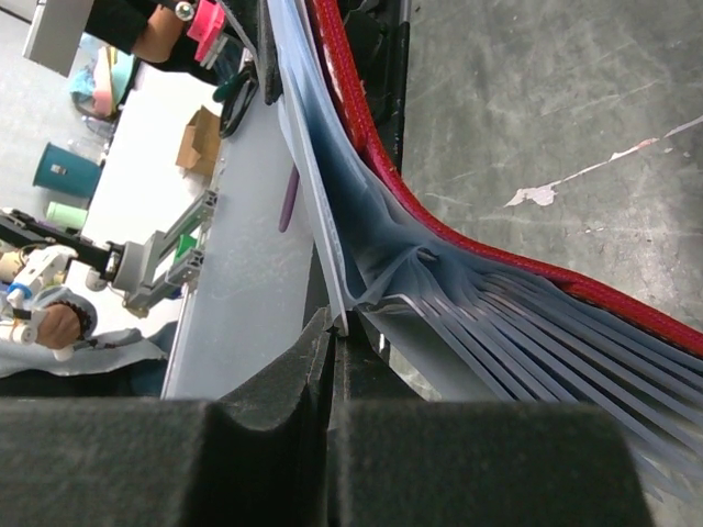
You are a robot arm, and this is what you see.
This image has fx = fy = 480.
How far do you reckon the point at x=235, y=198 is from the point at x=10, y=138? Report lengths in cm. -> Approx. 241.3 cm
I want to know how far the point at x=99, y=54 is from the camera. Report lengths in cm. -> Approx. 282.2 cm
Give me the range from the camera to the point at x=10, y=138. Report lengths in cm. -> Approx. 249.1 cm
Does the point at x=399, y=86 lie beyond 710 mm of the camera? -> No
